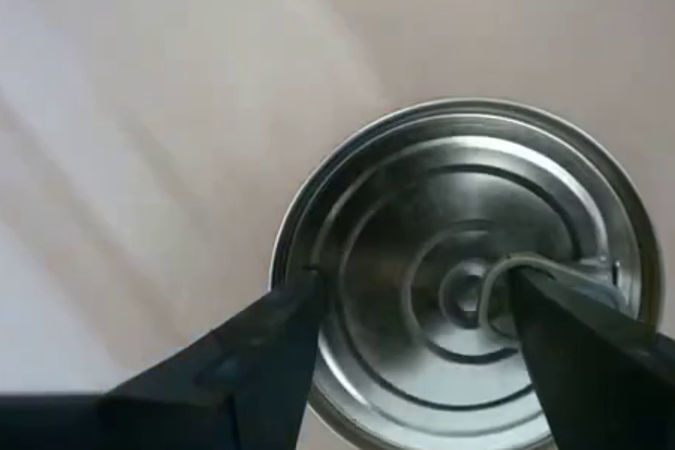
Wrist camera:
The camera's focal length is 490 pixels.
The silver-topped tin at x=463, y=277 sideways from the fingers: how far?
right by 1.4 cm
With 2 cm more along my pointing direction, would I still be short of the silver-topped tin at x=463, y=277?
yes
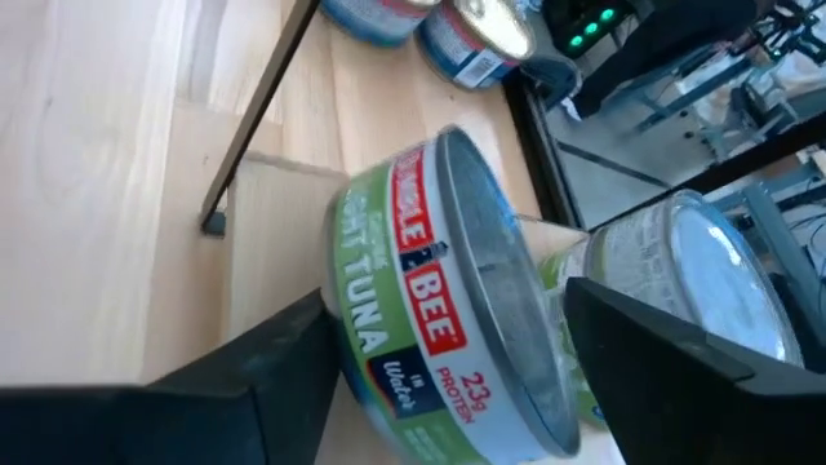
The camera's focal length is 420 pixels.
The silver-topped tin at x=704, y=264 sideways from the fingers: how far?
right by 9.4 cm
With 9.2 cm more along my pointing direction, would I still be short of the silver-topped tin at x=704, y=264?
no
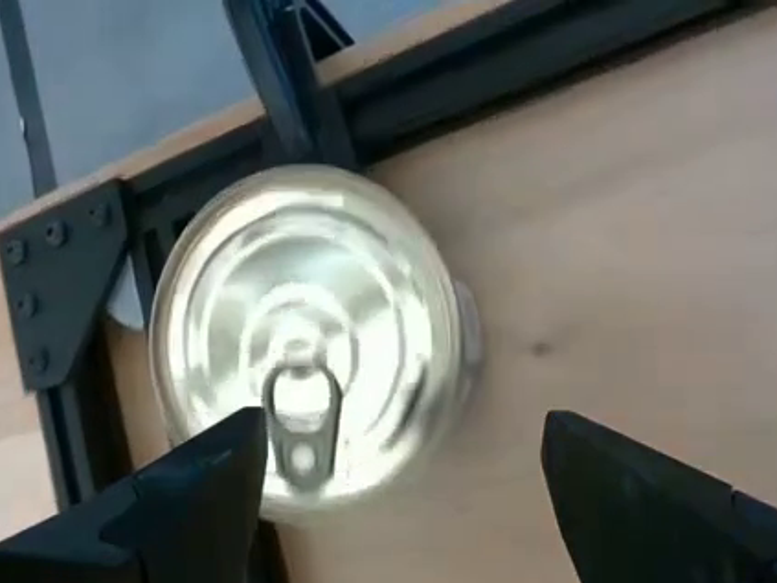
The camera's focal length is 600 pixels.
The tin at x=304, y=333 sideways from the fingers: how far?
left by 1.9 cm
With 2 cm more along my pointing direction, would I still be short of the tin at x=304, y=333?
yes
